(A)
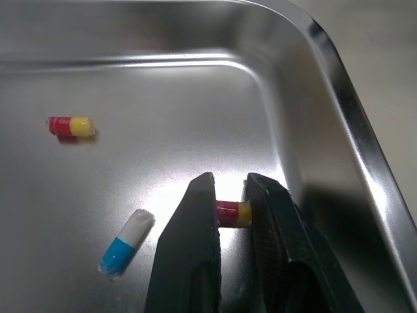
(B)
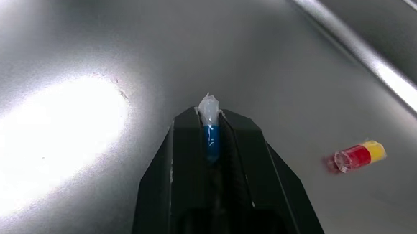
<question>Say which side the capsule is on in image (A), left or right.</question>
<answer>Left</answer>
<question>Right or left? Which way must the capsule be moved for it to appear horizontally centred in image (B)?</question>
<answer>Left</answer>
